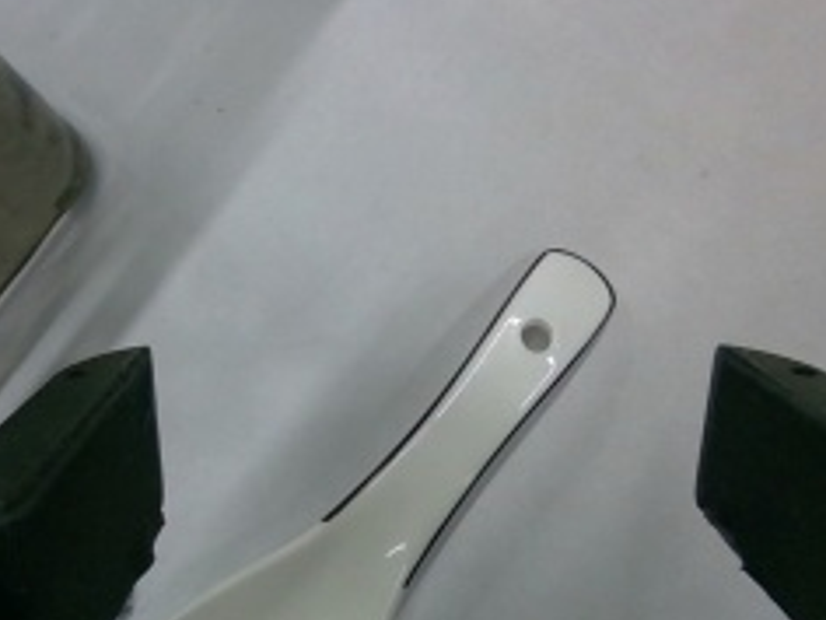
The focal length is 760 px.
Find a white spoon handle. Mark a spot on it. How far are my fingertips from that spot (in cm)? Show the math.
Where the fingertips would meet: pixel (435, 387), depth ≈ 11.4 cm
White spoon handle: pixel (400, 506), depth ≈ 14.1 cm
Forward = object depth − fingertip depth = 14.1 − 11.4 = 2.7 cm
Right of the fingertips ≈ -0.4 cm
Down from the fingertips ≈ 2.4 cm
Straight-line distance = √(forward² + right² + down²) = √(2.7² + (-0.4)² + 2.4²) = 3.6 cm
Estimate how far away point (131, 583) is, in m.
0.089
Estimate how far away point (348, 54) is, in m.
0.157
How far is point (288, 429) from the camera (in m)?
0.149
